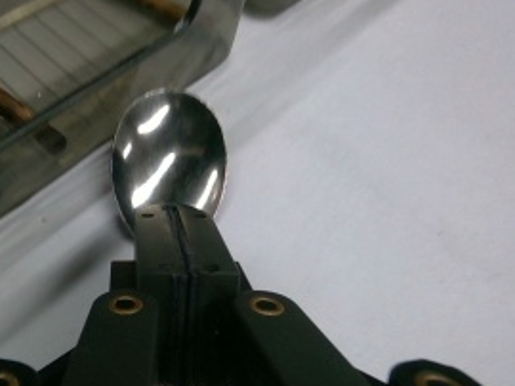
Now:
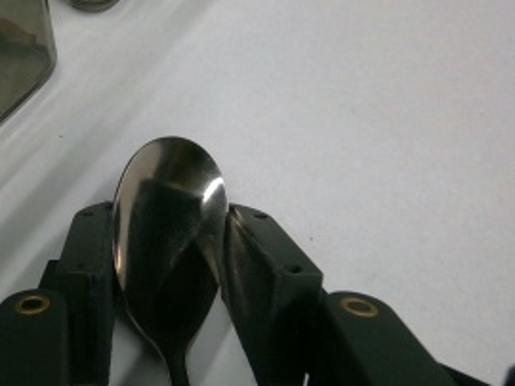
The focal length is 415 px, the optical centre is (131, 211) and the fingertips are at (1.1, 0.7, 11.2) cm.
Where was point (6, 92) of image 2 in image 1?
[195, 67]
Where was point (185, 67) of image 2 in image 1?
[337, 76]
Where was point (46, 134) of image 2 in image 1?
[216, 107]
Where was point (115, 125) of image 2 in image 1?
[274, 110]
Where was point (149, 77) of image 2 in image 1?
[305, 78]
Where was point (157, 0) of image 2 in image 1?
[316, 18]
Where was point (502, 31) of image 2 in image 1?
out of view
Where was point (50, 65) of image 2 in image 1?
[225, 55]
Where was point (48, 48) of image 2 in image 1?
[228, 41]
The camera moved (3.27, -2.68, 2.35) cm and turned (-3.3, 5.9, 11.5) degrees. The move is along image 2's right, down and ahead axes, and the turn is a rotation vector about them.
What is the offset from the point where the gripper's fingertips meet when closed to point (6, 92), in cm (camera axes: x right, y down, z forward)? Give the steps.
Match in image 1: (195, 67)
Lens distortion: small
With the camera's turn undone = (195, 67) rotated by (3.3, -5.9, -11.5) degrees = (120, 35)
Shift in x = 120 - 6 = 114 px
Pixels from centre = 120 - 131 = -11 px
Depth = (focal length × move right - pixels from centre × move ahead) / shift = (415 × 3.27 - (-11) × 2.35) / 114 = (1357.05 - (-25.85)) / 114 = 1382.9 / 114 = 12.1 cm
Right of the camera = (x - centre x) × depth / focal length = (6 - 131) × 12.1 / 415 = -3.6 cm
Down from the camera = (y - centre y) × depth / focal length = (92 - 211) × 12.1 / 415 = -3.5 cm
Offset = (right, down, depth) - fingertips = (-3.6, -3.5, 12.1) - (1.1, 0.7, 11.2) = (-4.7, -4.2, 0.9) cm
Would the fingertips close on that exact spot? no
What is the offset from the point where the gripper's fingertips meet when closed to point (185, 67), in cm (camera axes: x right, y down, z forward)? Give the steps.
Match in image 1: (337, 76)
Lens distortion: small
With the camera's turn undone = (337, 76) rotated by (3.3, -5.9, -11.5) degrees = (258, 22)
Shift in x = 258 - 185 = 73 px
Pixels from centre = 258 - 131 = 127 px
Depth = (focal length × move right - pixels from centre × move ahead) / shift = (415 × 3.27 - 127 × 2.35) / 73 = (1357.05 - 298.45) / 73 = 1058.6 / 73 = 14.5 cm
Right of the camera = (x - centre x) × depth / focal length = (185 - 131) × 14.5 / 415 = 1.9 cm
Down from the camera = (y - centre y) × depth / focal length = (67 - 211) × 14.5 / 415 = -5.0 cm
Offset = (right, down, depth) - fingertips = (1.9, -5.0, 14.5) - (1.1, 0.7, 11.2) = (0.8, -5.7, 3.3) cm
Would the fingertips close on that exact spot? no
